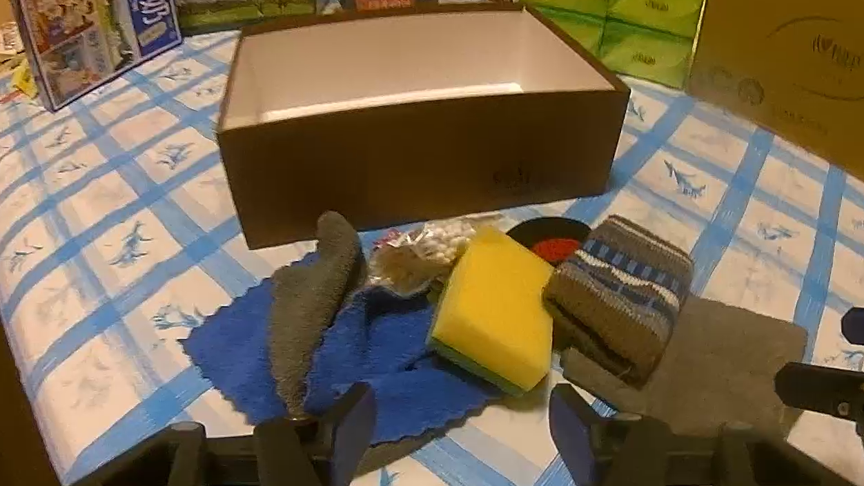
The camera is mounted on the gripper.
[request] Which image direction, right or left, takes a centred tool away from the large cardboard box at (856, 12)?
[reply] left
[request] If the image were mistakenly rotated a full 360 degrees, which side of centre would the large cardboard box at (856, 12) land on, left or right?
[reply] right
